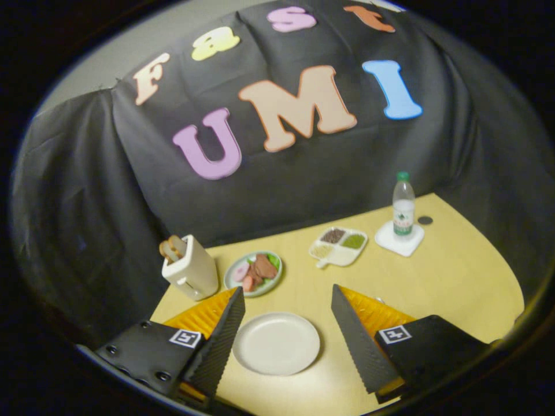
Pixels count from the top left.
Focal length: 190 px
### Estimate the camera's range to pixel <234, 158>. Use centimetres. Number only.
72.1

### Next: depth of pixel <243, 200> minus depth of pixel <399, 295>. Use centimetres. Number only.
49.2

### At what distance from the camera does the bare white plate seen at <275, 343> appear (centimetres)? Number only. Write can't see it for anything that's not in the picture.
32.1

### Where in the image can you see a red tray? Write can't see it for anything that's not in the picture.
can't see it

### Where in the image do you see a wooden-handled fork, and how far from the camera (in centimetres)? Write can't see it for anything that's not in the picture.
can't see it

